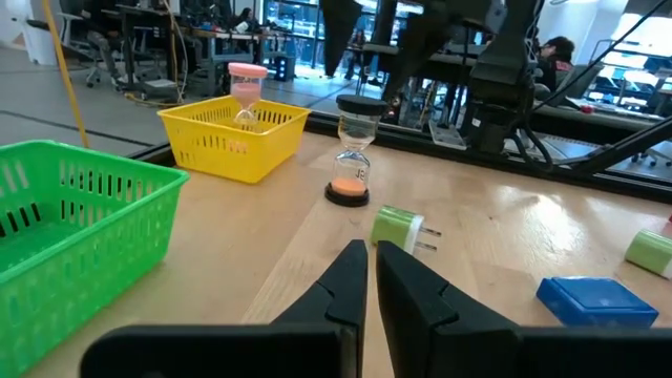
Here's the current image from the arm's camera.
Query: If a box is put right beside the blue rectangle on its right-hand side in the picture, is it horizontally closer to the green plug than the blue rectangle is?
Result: No
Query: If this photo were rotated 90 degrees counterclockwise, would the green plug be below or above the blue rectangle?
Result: Below
